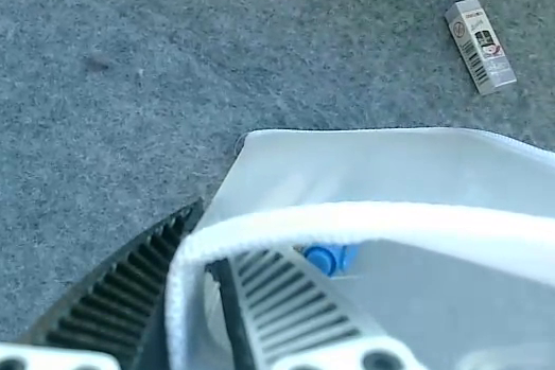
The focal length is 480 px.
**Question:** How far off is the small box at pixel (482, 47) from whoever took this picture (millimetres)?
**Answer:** It's roughly 287mm from the lens.

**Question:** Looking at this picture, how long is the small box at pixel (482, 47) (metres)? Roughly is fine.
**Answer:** It comes to about 0.06m.

